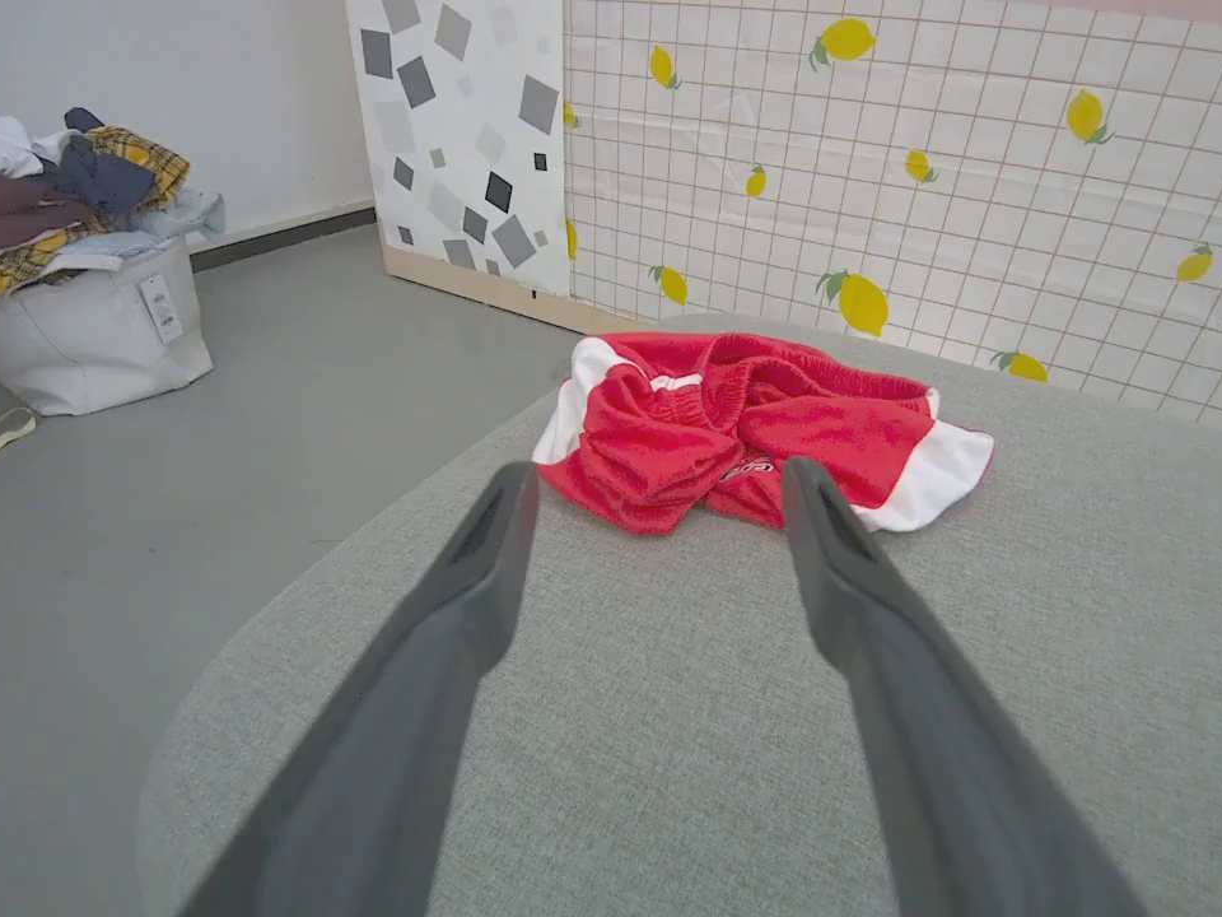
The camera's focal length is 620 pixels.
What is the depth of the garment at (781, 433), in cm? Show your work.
True span ≈ 22.2 cm
Opposite edges: (542, 433), (982, 433)
Span in the image = 982 − 542 = 440 px
Depth = focal length × true span ÷ span in the image = 620 × 22.2 ÷ 440 = 31.3 cm
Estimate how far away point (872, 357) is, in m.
0.481
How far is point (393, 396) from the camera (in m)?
1.100
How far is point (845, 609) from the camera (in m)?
0.079
